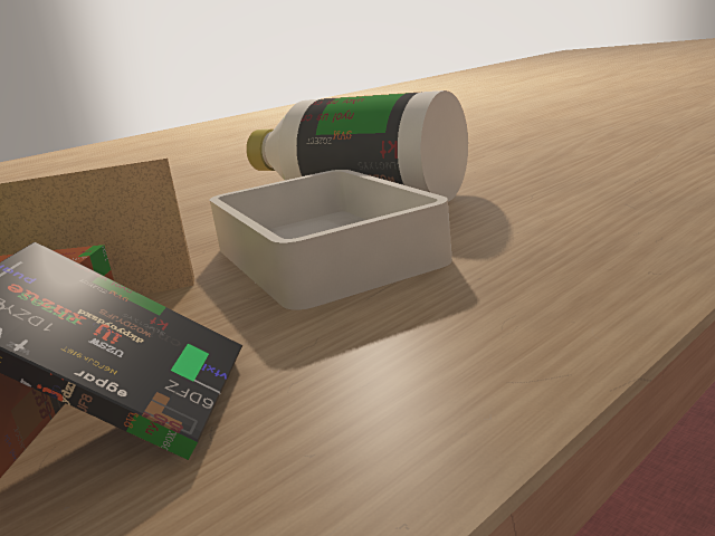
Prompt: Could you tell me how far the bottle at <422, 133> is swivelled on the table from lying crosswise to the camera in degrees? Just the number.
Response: 32

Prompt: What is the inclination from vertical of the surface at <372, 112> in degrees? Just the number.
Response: 52

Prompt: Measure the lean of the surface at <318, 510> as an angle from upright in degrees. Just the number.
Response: 90

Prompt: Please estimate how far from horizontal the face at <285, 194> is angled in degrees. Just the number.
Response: 90

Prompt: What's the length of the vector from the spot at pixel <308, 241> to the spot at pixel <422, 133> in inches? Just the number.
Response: 5.3

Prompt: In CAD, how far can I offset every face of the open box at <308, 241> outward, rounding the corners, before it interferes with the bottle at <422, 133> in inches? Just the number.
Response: 0.3

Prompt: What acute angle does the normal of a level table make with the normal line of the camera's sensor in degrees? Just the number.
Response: 70

